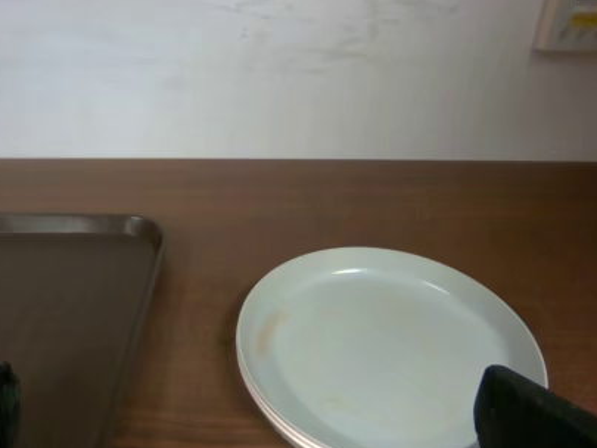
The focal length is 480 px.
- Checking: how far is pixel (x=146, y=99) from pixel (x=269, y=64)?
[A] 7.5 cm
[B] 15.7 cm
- B
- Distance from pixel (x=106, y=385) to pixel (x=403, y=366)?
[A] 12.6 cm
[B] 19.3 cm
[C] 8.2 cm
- B
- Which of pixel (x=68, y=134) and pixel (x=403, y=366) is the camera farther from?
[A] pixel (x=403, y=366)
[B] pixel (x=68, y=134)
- B
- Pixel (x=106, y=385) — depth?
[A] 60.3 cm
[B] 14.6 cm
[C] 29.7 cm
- C
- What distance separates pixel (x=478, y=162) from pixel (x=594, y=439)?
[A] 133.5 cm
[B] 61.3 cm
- B
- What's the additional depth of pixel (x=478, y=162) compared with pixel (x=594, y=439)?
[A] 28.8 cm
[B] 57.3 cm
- B
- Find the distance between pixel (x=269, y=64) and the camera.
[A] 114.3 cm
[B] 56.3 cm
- B
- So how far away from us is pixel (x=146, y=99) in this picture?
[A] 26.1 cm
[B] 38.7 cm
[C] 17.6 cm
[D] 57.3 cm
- D
